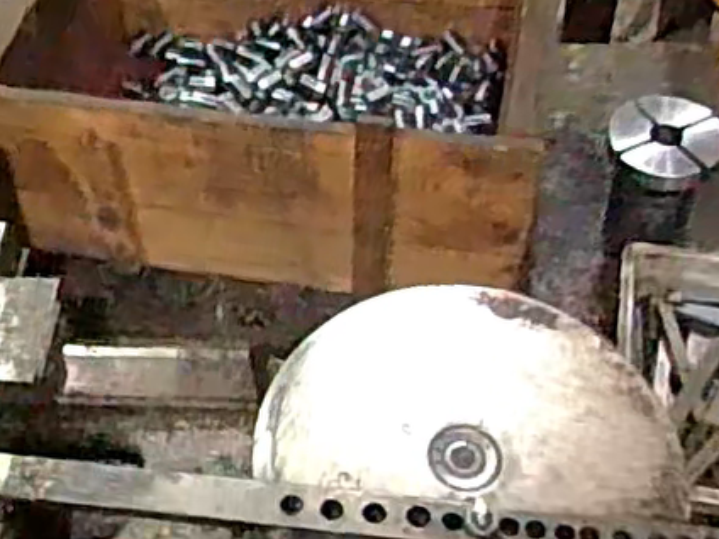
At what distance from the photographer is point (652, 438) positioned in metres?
0.484

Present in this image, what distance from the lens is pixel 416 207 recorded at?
0.625 metres

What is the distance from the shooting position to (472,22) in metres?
0.789

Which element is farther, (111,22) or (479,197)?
(111,22)

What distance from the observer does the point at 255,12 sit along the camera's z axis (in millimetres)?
804

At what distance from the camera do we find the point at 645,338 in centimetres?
68.1

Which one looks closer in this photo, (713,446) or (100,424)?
(100,424)

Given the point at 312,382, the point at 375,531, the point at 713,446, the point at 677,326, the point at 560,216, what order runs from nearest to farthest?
the point at 375,531
the point at 312,382
the point at 713,446
the point at 677,326
the point at 560,216

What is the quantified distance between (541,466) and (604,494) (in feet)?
0.093

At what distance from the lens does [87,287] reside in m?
0.707

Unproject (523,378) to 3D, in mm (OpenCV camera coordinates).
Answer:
(76, 51, 502)

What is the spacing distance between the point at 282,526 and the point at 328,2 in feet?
1.514

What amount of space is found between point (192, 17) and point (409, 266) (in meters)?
0.295

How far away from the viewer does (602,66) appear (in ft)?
2.836

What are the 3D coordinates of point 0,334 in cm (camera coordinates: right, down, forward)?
(-18.4, 3.3, 52.0)

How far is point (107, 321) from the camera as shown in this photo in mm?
709

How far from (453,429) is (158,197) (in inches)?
10.88

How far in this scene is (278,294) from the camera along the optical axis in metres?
0.728

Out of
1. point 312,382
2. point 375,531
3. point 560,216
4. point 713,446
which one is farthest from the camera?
point 560,216

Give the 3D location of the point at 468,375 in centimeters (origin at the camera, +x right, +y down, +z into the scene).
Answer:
(5.1, 5.0, 50.4)

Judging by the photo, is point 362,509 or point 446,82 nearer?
point 362,509

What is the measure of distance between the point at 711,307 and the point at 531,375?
23.8 cm

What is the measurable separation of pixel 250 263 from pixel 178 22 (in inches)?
9.22
